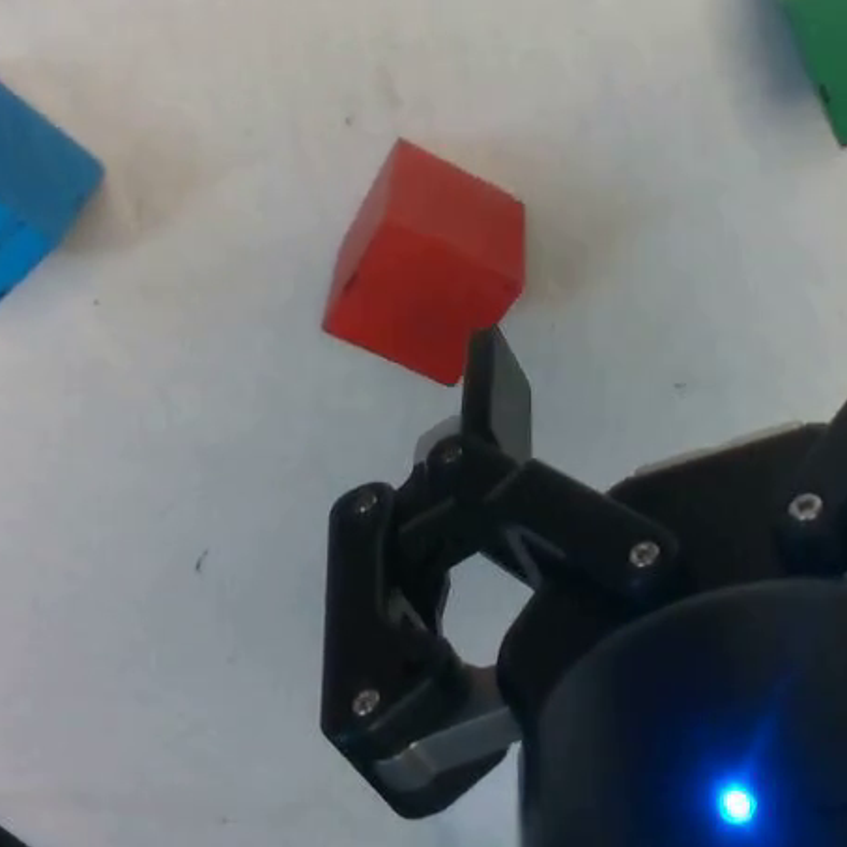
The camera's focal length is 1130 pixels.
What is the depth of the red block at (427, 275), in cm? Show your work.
Physical span ~ 6.7 cm
Edge pixels: (386, 358), (476, 178)
Span in pixels = sqrt((476 - 386)**2 + (358 - 178)**2) = 201 px
Depth = focal length * physical span / span in pixels = 1130 * 6.7 / 201 = 37.7 cm
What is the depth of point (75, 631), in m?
0.537
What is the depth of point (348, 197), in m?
0.386
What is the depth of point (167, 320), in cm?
42.0
